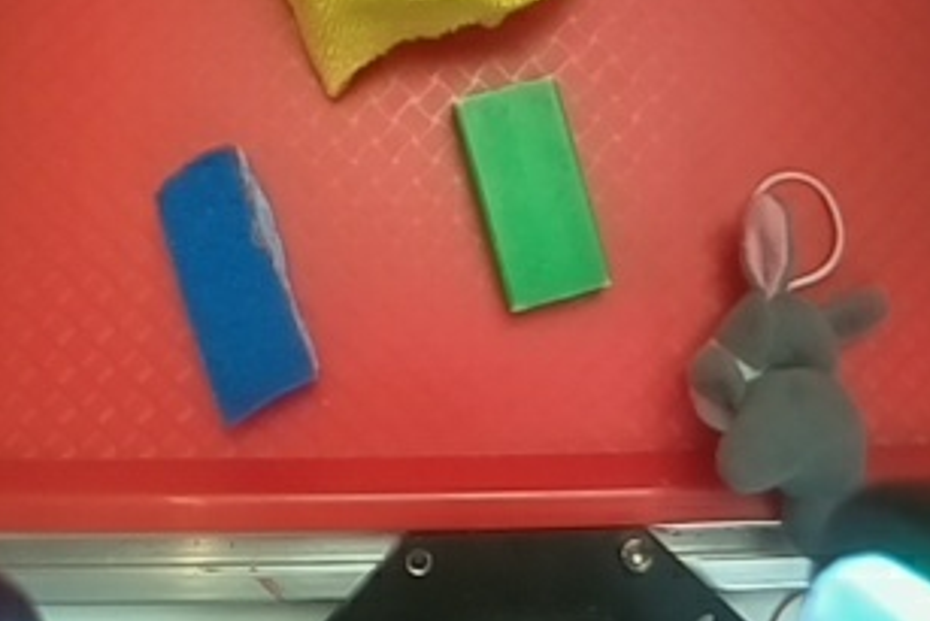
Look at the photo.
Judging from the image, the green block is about 60 millimeters long.
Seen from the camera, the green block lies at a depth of 279 millimeters.
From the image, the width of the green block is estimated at 29 millimeters.
